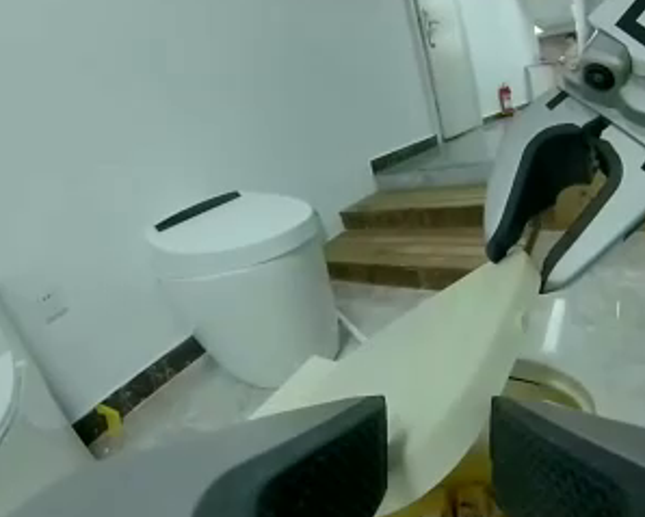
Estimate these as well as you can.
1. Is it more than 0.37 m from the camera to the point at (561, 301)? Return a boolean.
true
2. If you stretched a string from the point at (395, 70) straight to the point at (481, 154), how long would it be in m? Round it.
roughly 0.93 m
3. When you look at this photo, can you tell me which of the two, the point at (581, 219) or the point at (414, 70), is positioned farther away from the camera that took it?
The point at (414, 70) is further.
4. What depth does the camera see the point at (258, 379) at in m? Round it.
Somewhere near 1.03 m.
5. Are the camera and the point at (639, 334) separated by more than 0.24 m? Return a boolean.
true
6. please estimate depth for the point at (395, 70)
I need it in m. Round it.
Roughly 2.08 m from the viewpoint.
